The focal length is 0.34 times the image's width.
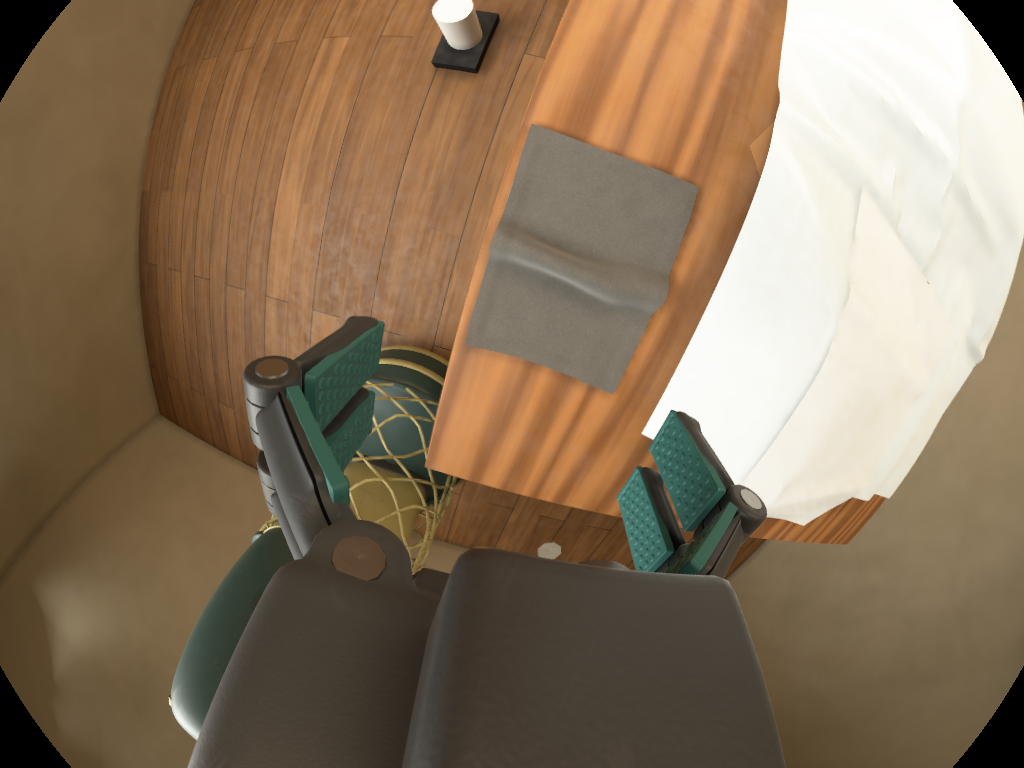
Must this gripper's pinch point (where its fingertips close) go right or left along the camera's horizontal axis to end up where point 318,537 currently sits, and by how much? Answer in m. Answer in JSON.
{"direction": "left", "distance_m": 0.030}

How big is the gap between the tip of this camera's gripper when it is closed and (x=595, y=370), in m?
0.261

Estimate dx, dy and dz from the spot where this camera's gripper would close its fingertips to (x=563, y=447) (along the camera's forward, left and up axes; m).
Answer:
(0.297, -0.063, -0.065)

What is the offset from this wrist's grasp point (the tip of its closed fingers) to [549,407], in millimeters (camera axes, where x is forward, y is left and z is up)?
(272, -42, -13)

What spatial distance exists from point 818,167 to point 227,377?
77.11 inches

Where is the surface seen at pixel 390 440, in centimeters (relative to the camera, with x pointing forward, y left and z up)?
(107.1, 38.8, -18.1)

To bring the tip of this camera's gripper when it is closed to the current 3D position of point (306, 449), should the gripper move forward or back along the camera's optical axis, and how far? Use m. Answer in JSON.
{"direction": "back", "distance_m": 0.077}

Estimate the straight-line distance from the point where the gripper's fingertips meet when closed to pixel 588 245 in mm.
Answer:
250

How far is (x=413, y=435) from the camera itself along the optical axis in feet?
3.461

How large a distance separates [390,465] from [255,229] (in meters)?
1.018

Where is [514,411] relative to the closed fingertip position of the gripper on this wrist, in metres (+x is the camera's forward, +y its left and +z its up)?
(0.278, -0.002, -0.018)

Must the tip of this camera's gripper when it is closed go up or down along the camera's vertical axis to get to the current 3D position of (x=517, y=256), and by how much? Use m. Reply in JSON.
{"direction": "up", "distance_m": 0.134}

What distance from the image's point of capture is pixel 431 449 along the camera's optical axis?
17.57 inches

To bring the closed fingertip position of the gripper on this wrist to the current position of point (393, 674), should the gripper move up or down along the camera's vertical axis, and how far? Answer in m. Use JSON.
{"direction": "down", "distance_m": 0.019}

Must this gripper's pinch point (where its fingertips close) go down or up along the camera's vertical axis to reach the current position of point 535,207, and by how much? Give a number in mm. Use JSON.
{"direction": "up", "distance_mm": 184}

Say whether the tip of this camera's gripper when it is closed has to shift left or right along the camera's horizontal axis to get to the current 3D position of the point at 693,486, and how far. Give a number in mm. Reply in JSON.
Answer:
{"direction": "right", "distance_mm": 58}

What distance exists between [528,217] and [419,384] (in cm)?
76.9

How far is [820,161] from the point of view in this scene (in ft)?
0.653

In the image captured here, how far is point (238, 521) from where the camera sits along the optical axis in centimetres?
122.4

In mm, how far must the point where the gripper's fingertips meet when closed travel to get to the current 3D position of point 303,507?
92
